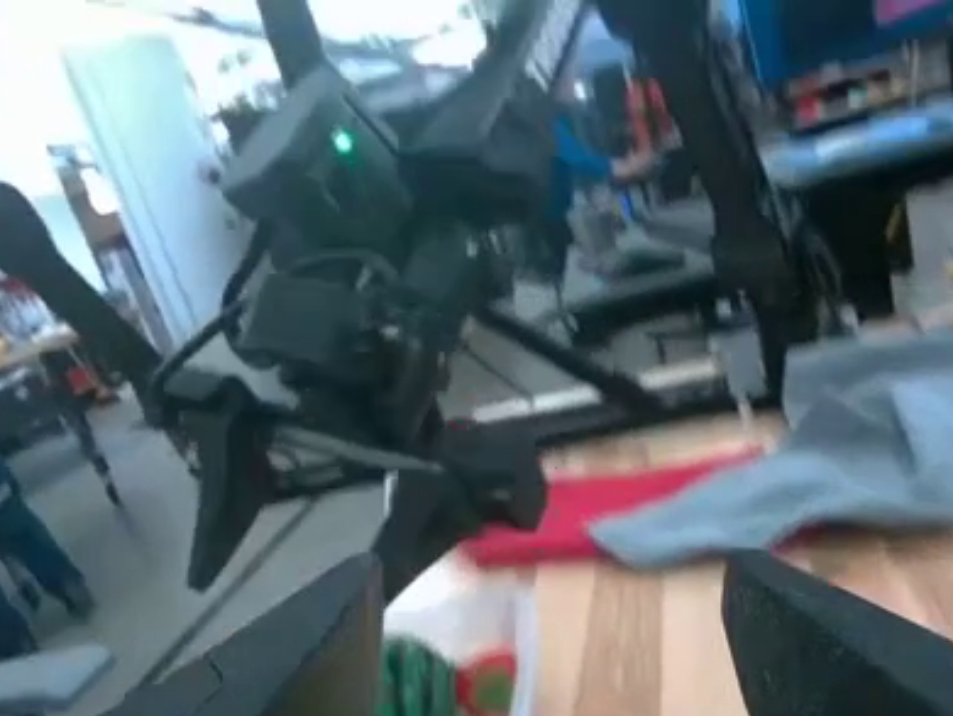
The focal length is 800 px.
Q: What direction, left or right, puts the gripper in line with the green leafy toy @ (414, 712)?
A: left
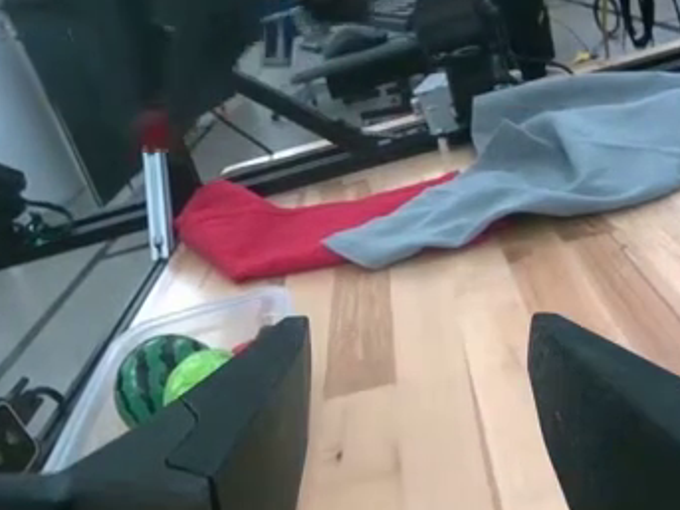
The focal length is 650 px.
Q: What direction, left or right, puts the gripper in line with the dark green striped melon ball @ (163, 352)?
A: left
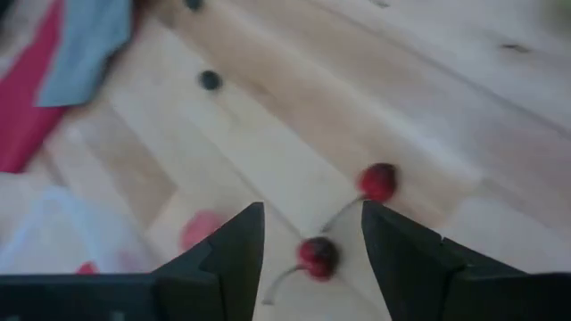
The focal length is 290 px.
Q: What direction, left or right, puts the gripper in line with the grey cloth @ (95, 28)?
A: left
